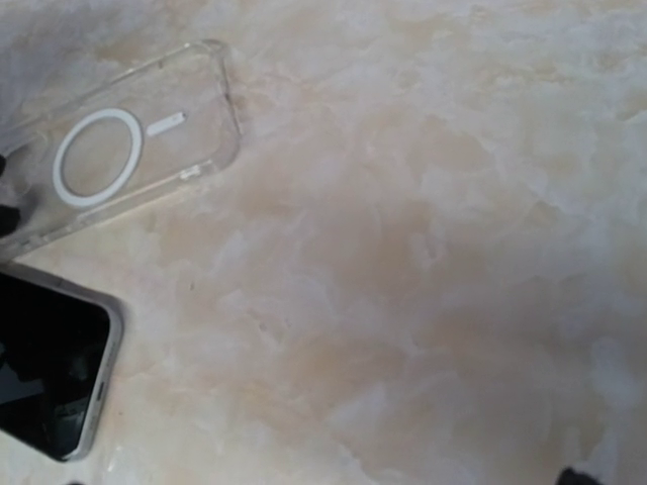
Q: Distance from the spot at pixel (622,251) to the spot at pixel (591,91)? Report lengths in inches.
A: 3 in.
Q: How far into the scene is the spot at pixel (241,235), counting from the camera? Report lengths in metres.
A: 0.21 m.
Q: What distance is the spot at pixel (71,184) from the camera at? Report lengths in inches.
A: 10 in.
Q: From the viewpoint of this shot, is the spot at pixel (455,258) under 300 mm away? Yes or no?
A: Yes.
